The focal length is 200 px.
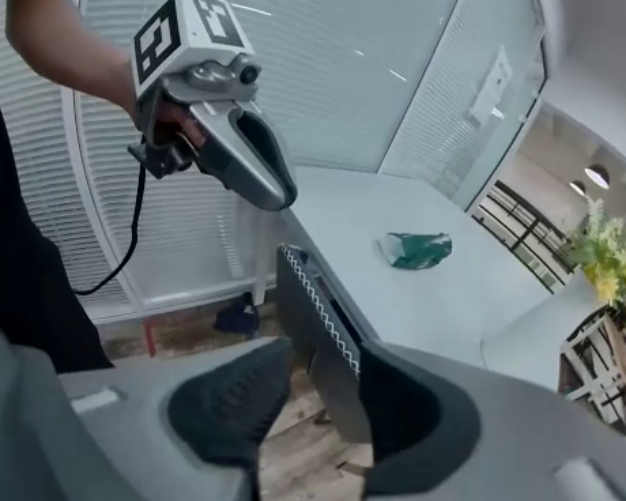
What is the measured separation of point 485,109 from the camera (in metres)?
0.90

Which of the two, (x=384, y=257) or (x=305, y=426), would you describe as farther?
(x=305, y=426)

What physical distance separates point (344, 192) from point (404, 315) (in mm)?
419

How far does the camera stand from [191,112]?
0.11m

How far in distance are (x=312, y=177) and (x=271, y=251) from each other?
39.4 centimetres

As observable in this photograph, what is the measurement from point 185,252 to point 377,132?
0.91 m

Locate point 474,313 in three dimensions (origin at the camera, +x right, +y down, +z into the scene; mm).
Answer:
(366, 151, 386)

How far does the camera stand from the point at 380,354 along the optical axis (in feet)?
0.29

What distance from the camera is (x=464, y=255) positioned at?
574 mm

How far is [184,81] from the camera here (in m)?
0.10

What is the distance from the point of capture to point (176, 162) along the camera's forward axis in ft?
0.51

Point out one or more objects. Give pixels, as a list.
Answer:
- chair [316, 306]

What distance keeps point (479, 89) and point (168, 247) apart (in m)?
1.74

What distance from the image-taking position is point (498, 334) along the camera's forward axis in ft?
0.96

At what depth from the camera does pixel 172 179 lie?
0.53m

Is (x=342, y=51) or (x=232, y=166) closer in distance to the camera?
(x=232, y=166)

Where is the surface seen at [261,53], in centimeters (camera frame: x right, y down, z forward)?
(-13.9, -49.9, 39.1)
